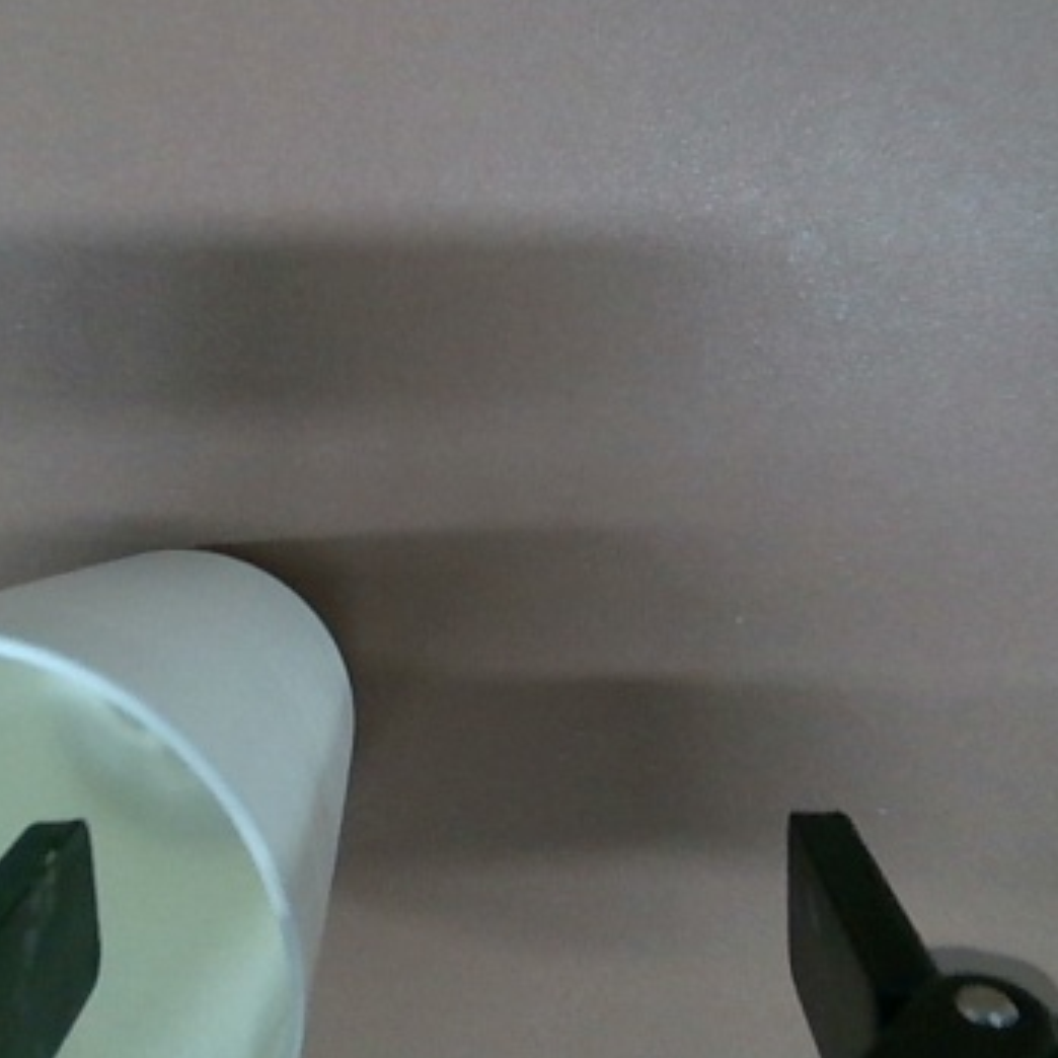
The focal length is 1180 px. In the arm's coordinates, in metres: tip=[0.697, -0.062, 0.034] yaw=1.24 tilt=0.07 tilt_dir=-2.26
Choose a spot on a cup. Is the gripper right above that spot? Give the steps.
Cup: at (156, 700)
Going straight down, the gripper lands at: (467, 740)
Offset right in the image ≈ -0.024 m
Offset up in the image ≈ 0.034 m
Image right, in the arm's axes = (cos(yaw), sin(yaw)) = (cos(1.24), sin(1.24)) = (0.325, 0.946)
Image up, in the arm's axes = (-sin(yaw), cos(yaw)) = (-0.946, 0.325)
Move = offset right × image right + offset up × image up = -0.024 × (0.325, 0.946) + 0.034 × (-0.946, 0.325) = (-0.040, -0.012) m
New position = tip + move = (0.697, -0.062) + (-0.040, -0.012) = (0.657, -0.074) m
Distance to move = √((-0.040)² + (-0.012)²) = 0.042 m
Lined up (within 0.02 m)? 0.042 ≥ 0.02, so no
